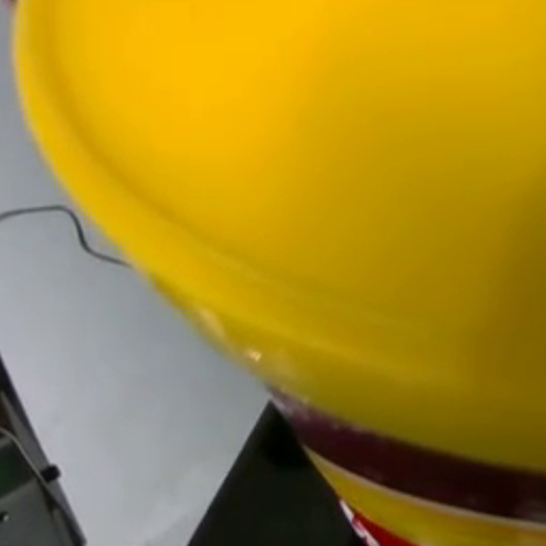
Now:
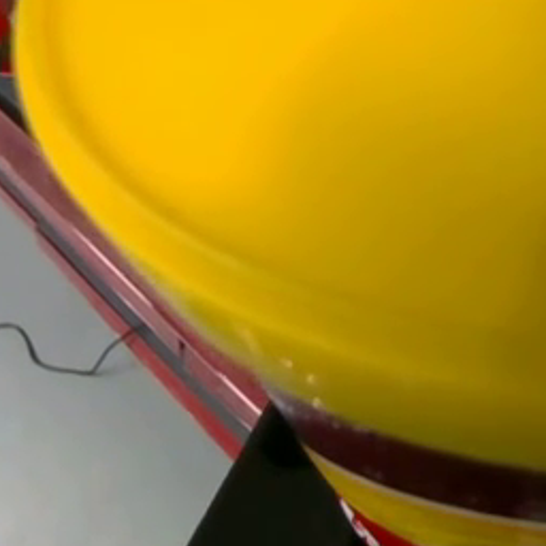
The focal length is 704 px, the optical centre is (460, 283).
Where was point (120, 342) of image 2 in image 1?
hidden
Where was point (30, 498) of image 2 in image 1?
[72, 378]
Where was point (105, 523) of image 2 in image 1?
[141, 412]
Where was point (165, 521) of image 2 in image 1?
[198, 418]
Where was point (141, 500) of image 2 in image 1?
[177, 394]
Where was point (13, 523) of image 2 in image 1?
[54, 400]
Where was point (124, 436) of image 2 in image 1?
[166, 330]
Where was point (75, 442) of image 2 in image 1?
[118, 330]
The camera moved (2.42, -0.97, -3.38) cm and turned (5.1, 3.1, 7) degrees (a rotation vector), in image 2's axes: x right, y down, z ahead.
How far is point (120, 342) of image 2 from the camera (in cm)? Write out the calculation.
Match in image 1: hidden, so can't triangulate
Depth by eye ≈ 139.9 cm
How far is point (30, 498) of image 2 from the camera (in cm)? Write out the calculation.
Match in image 1: (72, 378)
Lens distortion: small
Without the rotation = (72, 378) rotated by (-5.1, -3.1, -7) degrees = (32, 499)
Parallax in x = 32 − 30 = 2 px, too small to triangulate
Depth by eye ≈ 127.7 cm
